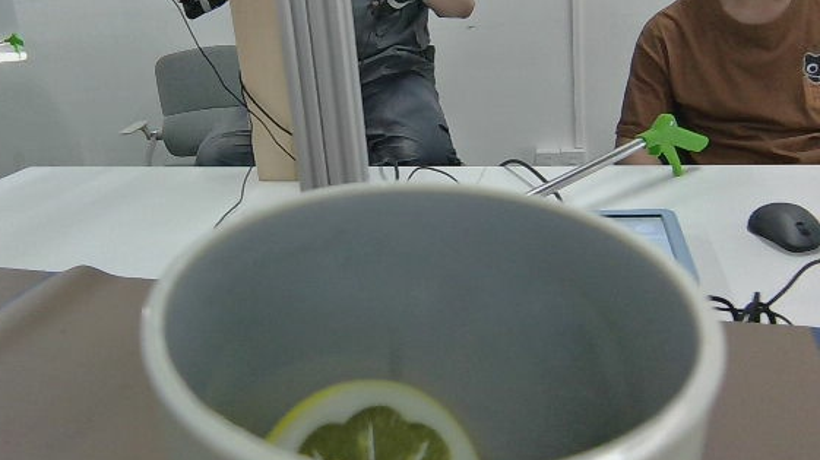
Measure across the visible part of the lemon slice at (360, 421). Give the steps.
Actual span: about 4.8 cm
Edges: (290, 410), (470, 440)
Span in pixels = sqrt((470 - 290)^2 + (440 - 410)^2) = 182 px
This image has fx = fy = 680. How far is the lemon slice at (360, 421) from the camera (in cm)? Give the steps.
Depth = focal length * actual span / span in pixels = 680 * 4.8 / 182 = 17.9 cm
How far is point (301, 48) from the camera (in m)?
0.595
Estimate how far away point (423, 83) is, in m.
1.652
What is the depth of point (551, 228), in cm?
16.7
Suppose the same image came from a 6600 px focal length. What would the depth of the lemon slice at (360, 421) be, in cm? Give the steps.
Depth = focal length * actual span / span in pixels = 6600 * 4.8 / 182 = 174.1 cm
